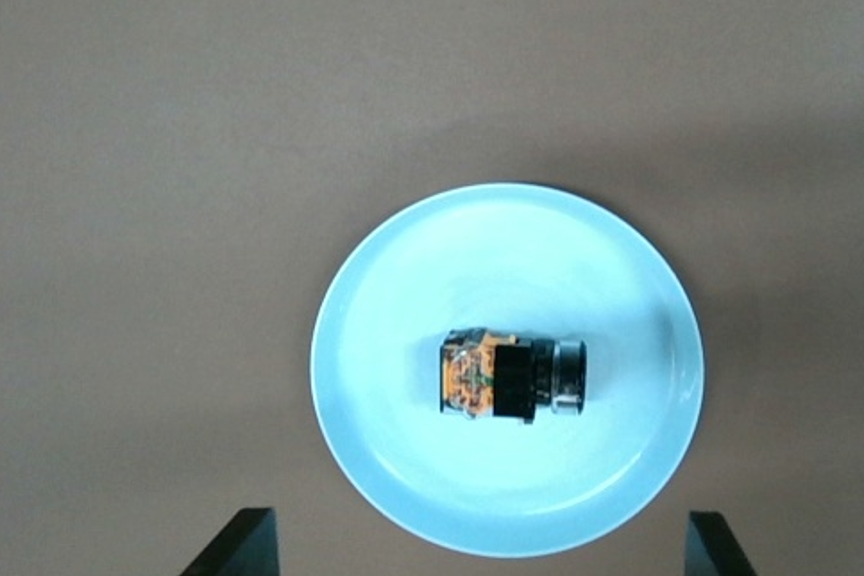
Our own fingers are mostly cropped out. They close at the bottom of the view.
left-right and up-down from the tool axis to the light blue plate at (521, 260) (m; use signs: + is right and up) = 0.009, 0.060
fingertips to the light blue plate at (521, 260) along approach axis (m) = 0.171
